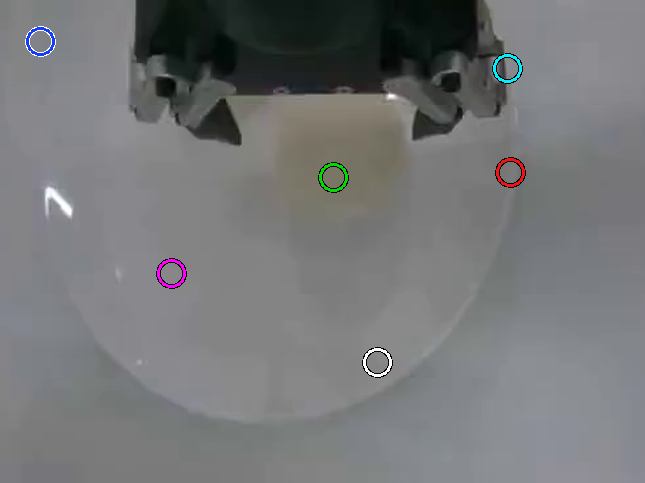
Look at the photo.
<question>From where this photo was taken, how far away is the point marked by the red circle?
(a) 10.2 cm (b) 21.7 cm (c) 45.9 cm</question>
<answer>b</answer>
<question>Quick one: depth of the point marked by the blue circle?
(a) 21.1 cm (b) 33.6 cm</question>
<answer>b</answer>
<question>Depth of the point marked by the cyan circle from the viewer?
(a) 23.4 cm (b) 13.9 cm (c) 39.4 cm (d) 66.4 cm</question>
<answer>a</answer>
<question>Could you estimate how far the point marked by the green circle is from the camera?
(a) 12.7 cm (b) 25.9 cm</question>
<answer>b</answer>
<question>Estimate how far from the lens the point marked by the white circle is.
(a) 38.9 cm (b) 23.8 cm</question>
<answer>b</answer>
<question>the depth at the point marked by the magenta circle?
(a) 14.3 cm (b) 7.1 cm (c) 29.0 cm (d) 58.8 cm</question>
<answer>c</answer>
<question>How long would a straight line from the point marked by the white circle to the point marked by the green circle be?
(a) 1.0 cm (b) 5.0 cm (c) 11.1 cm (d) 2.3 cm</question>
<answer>c</answer>
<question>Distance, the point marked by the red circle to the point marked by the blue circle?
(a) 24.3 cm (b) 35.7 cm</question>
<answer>b</answer>
